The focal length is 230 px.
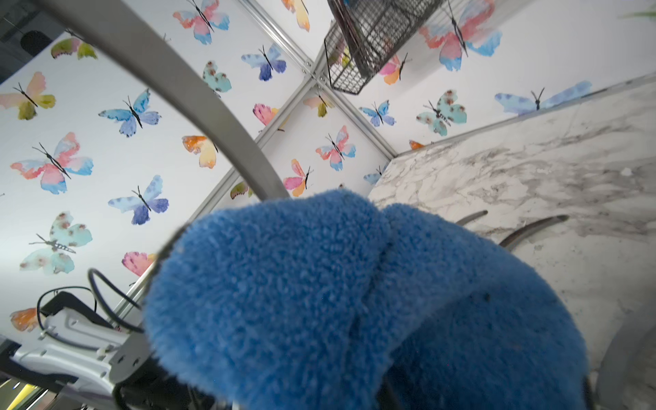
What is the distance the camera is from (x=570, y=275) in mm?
243

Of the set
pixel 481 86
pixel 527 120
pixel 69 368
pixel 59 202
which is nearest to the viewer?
pixel 69 368

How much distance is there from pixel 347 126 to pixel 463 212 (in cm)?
53.8

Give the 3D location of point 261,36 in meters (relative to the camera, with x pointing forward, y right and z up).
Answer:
(0.739, -0.218, 0.505)

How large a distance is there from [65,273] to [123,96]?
0.463m

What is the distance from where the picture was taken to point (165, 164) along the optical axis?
2.214 ft

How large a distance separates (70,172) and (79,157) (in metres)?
0.041

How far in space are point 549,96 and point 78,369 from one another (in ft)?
2.676

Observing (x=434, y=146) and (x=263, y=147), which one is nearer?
(x=434, y=146)

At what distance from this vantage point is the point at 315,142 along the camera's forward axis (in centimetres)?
80.7

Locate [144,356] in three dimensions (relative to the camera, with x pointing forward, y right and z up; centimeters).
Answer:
(18.4, -14.9, -11.5)

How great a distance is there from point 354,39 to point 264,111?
427mm

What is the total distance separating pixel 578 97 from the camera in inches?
15.50

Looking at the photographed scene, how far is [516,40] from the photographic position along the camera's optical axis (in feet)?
1.289

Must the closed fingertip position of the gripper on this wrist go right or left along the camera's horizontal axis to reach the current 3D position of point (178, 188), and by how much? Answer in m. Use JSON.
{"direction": "left", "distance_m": 0.456}

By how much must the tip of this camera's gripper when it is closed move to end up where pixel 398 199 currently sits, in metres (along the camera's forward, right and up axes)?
(0.531, 0.184, 0.062)

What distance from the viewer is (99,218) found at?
24.43 inches

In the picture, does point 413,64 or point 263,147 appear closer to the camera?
point 413,64

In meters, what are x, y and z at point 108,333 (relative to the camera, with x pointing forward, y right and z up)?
(0.321, -0.312, -0.171)

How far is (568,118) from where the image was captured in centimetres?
36.1

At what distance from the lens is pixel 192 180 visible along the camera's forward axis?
69.5 cm

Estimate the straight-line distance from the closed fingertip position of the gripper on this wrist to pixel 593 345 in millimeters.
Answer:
260

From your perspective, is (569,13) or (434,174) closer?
(569,13)

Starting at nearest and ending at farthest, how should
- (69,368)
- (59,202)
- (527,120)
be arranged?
(69,368) → (527,120) → (59,202)

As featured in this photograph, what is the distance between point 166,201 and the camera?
0.673 meters

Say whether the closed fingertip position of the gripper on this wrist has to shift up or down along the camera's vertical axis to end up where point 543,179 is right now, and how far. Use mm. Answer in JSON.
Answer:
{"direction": "up", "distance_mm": 84}

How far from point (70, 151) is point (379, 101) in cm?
86.6
